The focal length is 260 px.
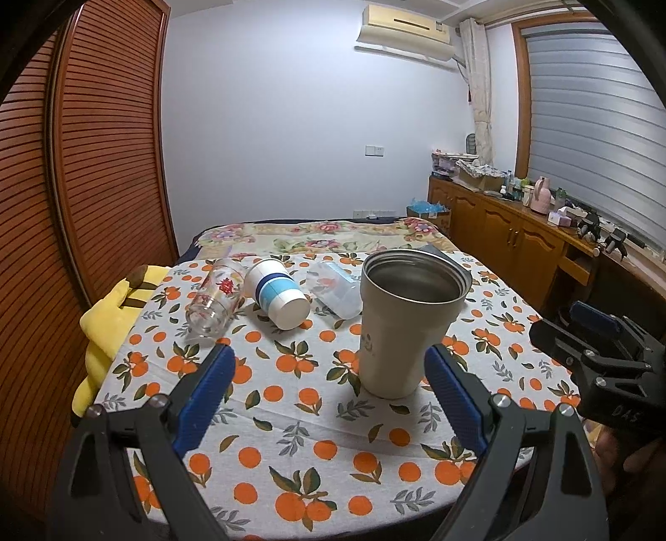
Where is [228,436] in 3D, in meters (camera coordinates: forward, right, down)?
(0.187, -0.096, 0.152)

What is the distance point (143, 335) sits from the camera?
28.4 centimetres

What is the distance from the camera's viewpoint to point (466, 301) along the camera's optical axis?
39.5cm

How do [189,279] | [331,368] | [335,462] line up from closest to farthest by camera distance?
[335,462], [331,368], [189,279]

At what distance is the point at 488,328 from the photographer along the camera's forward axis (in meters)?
0.333

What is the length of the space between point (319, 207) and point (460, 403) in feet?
7.449

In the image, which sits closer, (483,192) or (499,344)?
(499,344)

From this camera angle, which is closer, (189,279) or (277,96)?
(189,279)

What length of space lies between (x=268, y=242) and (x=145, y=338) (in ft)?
3.267

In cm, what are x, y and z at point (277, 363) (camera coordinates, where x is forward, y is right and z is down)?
(27.5, -6.3, 10.5)

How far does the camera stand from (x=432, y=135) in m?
2.072

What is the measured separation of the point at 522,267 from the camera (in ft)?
4.147

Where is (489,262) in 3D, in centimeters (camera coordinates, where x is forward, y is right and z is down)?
(156.2, 109.3, -5.8)

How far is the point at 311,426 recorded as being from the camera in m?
0.207

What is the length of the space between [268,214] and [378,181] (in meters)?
1.032

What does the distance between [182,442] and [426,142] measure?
8.456 feet

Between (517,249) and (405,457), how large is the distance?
158.6 centimetres

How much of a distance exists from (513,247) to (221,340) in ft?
5.447

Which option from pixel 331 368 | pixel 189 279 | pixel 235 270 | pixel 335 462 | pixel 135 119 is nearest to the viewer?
pixel 335 462

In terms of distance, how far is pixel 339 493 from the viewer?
0.485 feet

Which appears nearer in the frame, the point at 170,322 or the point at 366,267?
the point at 366,267

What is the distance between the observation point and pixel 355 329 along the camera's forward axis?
0.333 meters

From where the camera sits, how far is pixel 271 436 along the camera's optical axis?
0.193 metres
